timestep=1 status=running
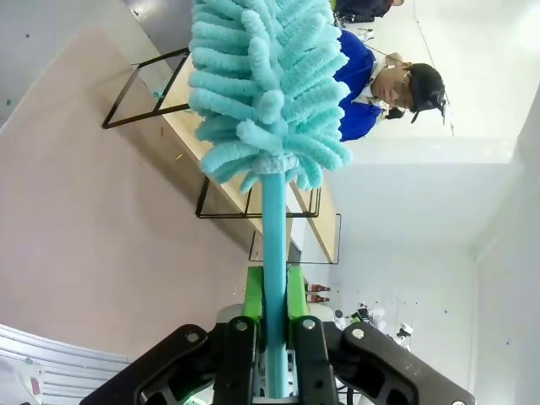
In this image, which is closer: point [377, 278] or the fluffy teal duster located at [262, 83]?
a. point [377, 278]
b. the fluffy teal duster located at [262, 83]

b

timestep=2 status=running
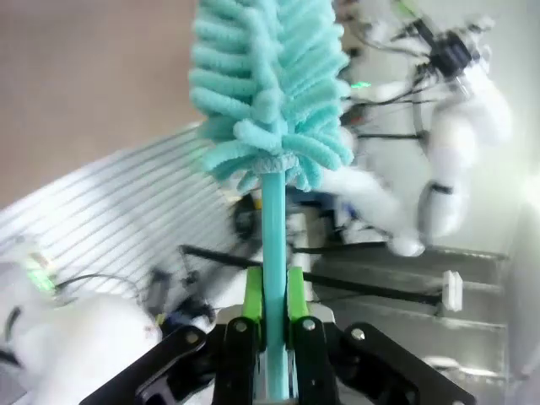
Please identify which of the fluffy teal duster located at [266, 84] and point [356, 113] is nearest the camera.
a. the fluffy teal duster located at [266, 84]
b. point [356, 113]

a

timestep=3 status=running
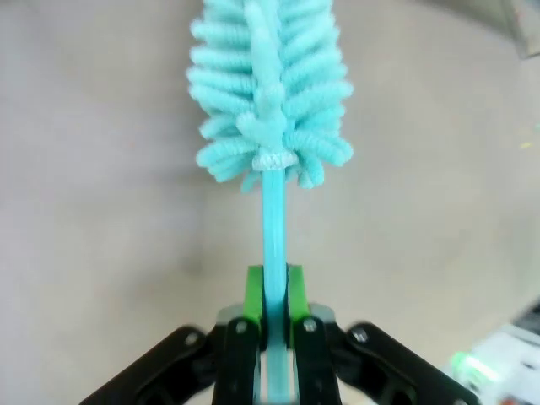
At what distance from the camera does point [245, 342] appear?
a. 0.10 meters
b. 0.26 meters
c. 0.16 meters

a

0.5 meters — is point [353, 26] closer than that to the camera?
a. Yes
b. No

a

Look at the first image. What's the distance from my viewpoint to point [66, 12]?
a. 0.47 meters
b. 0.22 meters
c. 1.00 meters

c

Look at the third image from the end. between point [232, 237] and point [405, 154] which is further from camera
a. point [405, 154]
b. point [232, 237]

a

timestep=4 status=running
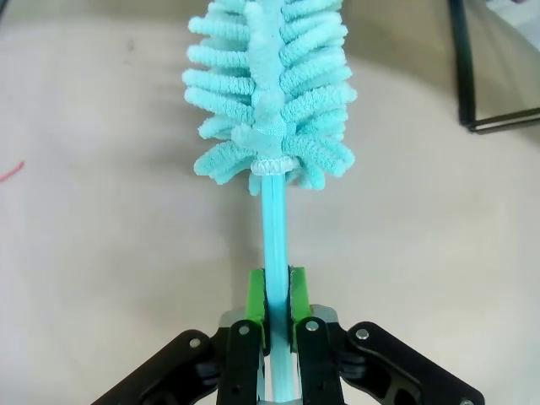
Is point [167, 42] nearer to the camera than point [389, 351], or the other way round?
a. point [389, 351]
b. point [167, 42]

a

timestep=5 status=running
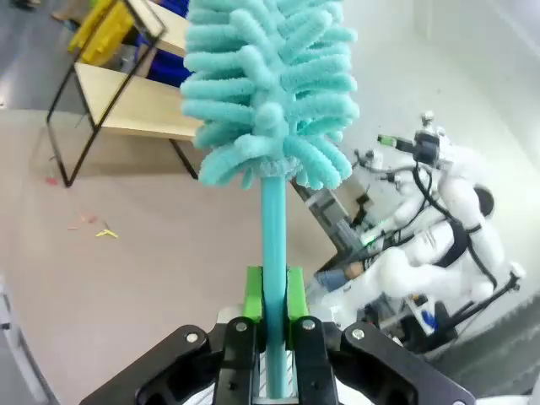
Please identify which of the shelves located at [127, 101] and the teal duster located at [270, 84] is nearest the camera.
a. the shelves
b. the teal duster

b

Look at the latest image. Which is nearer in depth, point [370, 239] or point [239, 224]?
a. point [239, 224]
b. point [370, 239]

a

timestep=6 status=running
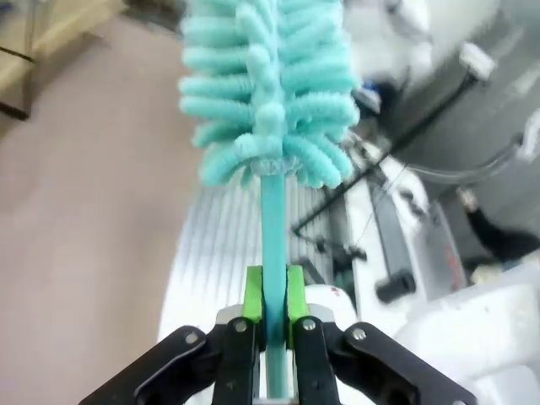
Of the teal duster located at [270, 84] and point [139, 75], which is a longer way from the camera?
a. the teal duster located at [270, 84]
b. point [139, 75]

b

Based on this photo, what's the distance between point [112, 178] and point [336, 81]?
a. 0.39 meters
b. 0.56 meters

b

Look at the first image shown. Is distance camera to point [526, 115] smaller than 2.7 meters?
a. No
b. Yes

b

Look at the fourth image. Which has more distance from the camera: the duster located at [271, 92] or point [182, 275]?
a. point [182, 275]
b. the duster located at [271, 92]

a

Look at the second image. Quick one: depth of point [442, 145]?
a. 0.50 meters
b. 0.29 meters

a

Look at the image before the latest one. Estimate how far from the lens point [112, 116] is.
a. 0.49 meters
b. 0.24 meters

a

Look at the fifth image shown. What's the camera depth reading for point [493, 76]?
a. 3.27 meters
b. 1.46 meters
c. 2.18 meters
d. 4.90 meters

c

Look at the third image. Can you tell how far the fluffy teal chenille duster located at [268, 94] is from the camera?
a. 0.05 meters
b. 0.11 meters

b

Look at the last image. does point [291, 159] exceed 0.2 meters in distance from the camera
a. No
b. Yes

a

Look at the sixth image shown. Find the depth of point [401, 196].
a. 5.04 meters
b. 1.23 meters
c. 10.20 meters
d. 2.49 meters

b

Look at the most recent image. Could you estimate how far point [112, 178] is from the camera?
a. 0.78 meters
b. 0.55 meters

b

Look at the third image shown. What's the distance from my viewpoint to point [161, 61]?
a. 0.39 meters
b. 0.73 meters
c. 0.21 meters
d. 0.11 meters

c

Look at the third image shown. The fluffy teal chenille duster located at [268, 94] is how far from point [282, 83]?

0.01 meters

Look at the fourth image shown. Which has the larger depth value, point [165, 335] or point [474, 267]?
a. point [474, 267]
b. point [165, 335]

a

